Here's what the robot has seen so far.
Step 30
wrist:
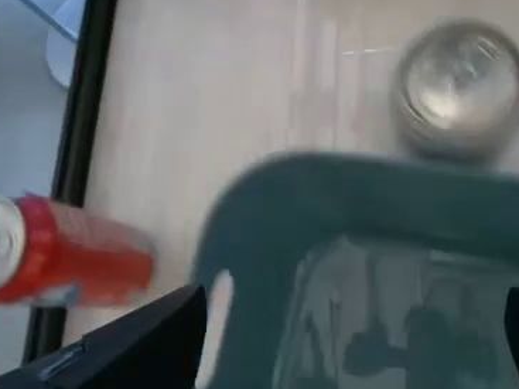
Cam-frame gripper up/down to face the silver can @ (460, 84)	up
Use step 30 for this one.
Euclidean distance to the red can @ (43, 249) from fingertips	207 millimetres
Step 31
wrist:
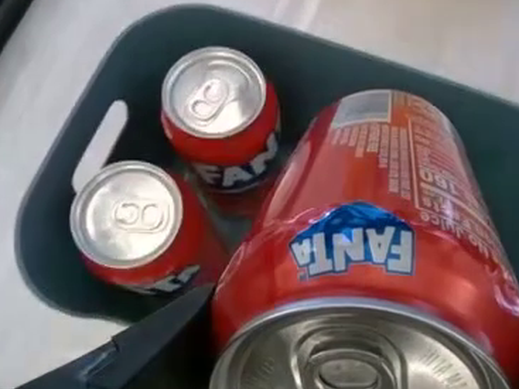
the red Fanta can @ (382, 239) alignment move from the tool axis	4 millimetres right, then 26 millimetres up
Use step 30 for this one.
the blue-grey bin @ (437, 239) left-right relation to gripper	right
